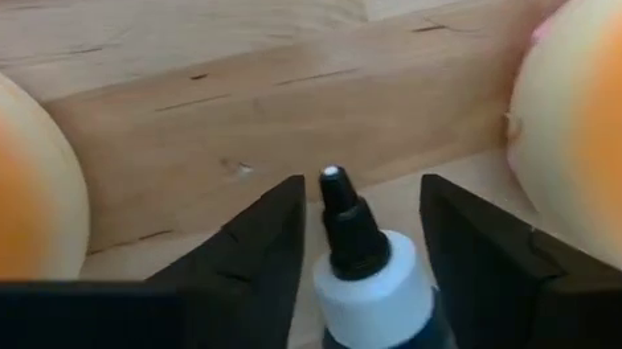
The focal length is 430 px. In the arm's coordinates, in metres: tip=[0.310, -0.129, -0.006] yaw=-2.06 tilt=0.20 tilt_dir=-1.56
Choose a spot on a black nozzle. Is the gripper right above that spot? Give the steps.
Black nozzle: pixel (356, 257)
Where the gripper would land: (367, 189)
Gap right in the picture: about -0.006 m
Gap up in the picture: about -0.009 m
Picture right, in the arm's axes = (cos(yaw), sin(yaw)) = (cos(-2.06), sin(-2.06)) = (-0.470, -0.883)
Picture up, in the arm's axes = (-sin(yaw), cos(yaw)) = (0.883, -0.470)
Move = gap right * picture right + gap up * picture up = -0.006 * (-0.470, -0.883) + (-0.009) * (0.883, -0.470) = (-0.005, 0.010) m
New position = tip + move = (0.310, -0.129) + (-0.005, 0.010) = (0.305, -0.119) m
Length of the move = sqrt((-0.005)^2 + 0.010^2) = 0.011 m
Lined up (within 0.02 m)? 0.011 < 0.02, so yes
